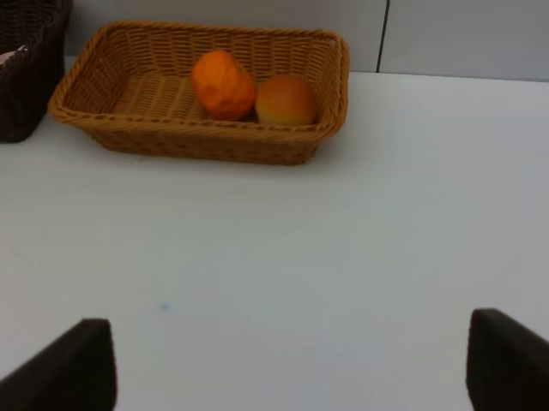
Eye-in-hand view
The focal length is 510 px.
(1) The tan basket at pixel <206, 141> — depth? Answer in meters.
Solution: About 0.479 m.
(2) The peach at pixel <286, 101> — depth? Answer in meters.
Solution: About 0.491 m.
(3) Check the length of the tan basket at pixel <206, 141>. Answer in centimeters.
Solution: About 27.5 cm.
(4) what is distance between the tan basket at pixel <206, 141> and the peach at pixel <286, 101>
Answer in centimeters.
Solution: About 8.5 cm.
